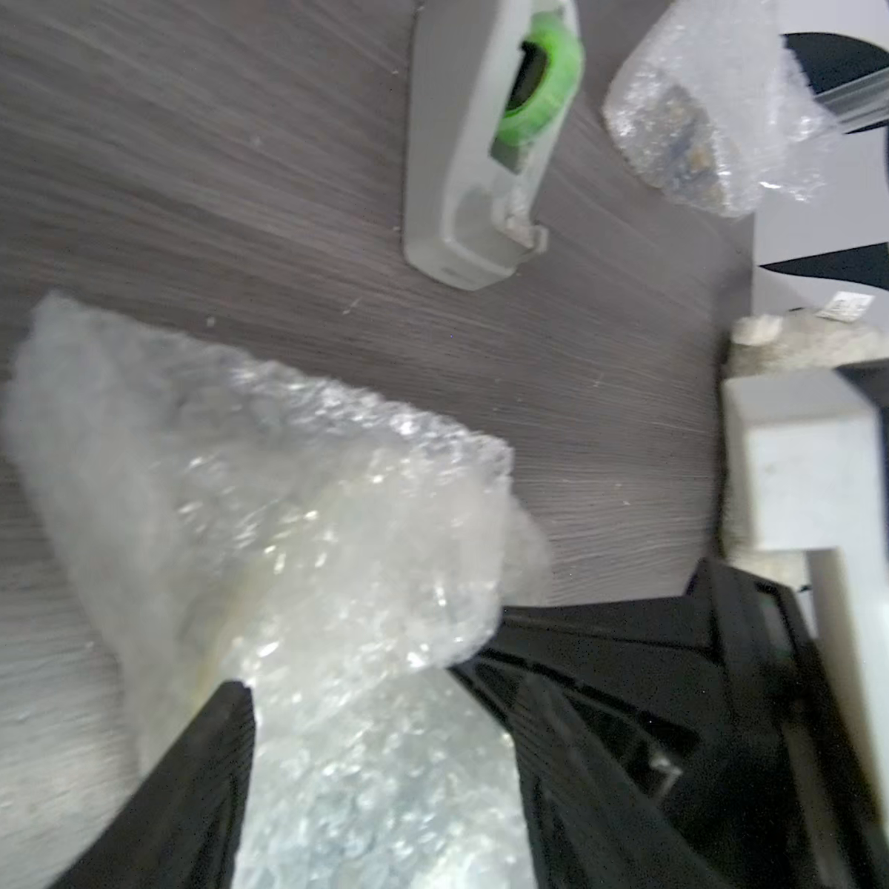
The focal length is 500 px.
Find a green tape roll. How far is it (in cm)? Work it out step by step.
Location: (552, 66)
Opposite edges: (518, 75), (575, 91)
Apparent size = sqrt((575 - 518)^2 + (91 - 75)^2) = 59 px
Real size ≈ 2.3 cm
Distance from the camera = focal length * real size / apparent size = 500 * 2.3 / 59 = 19.5 cm
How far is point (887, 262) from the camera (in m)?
0.52
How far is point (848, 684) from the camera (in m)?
0.10
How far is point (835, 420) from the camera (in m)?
0.08
